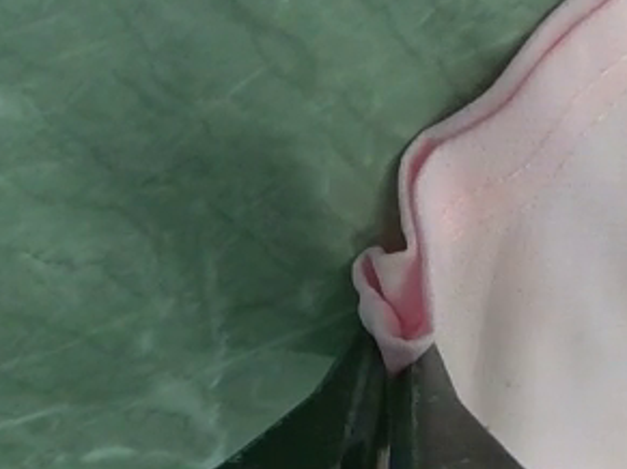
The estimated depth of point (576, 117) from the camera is 14.0 cm.
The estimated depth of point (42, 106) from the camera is 12.3 cm.
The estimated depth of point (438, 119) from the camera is 13.5 cm.
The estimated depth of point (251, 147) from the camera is 13.1 cm.
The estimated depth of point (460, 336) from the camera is 15.4 cm.
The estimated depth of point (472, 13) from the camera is 12.8 cm.
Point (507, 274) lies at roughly 15.1 cm from the camera.
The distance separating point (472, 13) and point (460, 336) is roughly 5.9 cm.
